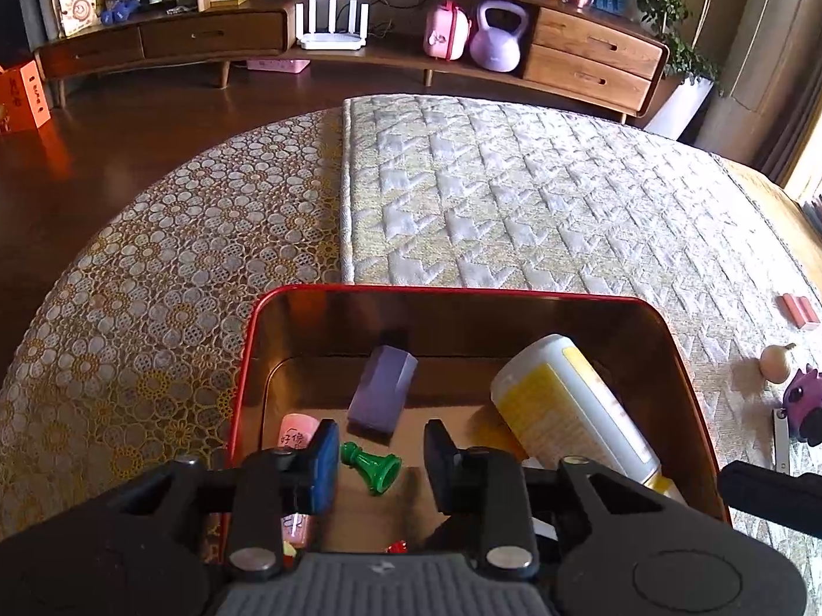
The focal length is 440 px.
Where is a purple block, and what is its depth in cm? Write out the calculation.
Position in the image: (381, 393)
Opposite edges: (367, 428), (398, 349)
Apparent size = √((398 − 367)² + (428 − 349)²) = 85 px
Physical size ≈ 3.8 cm
Depth = focal length × physical size ÷ apparent size = 440 × 3.8 ÷ 85 = 19.7 cm
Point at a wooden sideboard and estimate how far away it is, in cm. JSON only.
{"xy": [589, 56], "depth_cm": 119.1}
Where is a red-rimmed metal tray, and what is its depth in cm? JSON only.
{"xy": [313, 338], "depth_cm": 19.4}
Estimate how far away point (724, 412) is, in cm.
21.6
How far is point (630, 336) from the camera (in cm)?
18.9
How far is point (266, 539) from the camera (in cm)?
6.4
